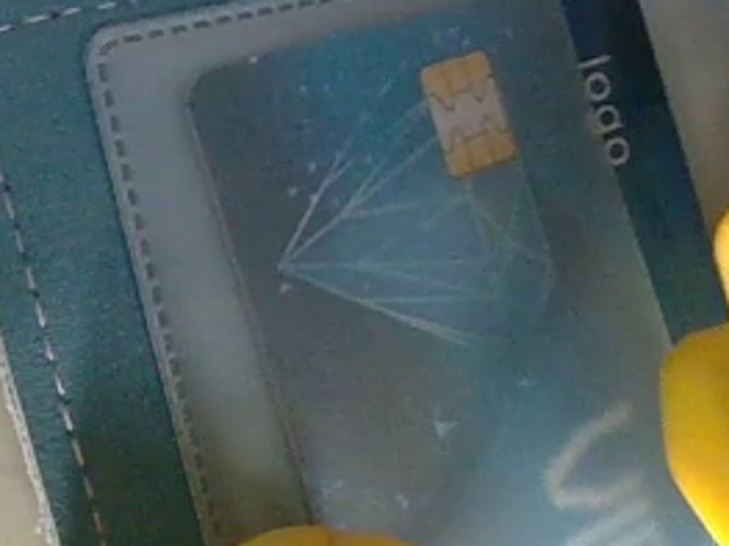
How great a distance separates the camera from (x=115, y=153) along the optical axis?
0.296 ft

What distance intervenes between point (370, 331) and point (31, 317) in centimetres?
3.0

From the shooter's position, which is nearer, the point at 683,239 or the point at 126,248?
the point at 126,248

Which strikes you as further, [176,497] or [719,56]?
[719,56]

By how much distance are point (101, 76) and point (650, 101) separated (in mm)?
60

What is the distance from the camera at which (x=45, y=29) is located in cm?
8.9

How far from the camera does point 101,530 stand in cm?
8.9

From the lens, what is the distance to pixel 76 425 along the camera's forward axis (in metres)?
0.088

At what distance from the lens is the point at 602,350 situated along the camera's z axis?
11.3cm

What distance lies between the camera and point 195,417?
9.3 cm

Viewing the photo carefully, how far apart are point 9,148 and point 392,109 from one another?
3.5 centimetres

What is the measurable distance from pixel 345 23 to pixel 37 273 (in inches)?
1.43

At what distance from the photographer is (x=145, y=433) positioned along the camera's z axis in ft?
0.298

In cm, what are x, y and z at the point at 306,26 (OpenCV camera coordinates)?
(-0.5, -2.3, 9.9)

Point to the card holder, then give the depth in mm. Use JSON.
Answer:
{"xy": [15, 356], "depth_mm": 86}

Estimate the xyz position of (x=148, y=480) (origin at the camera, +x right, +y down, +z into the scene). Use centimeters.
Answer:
(-1.8, 1.7, 9.1)

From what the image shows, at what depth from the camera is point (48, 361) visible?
8.7 centimetres
